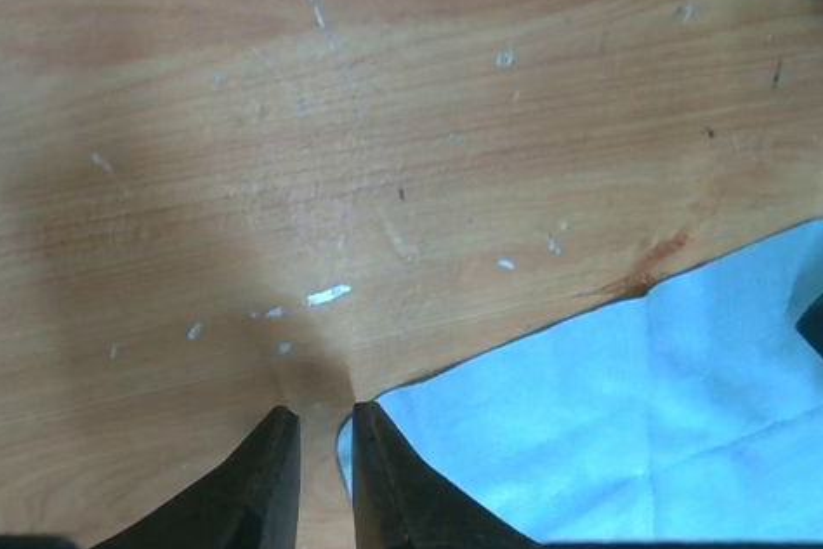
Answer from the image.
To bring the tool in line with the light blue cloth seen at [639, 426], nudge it right.
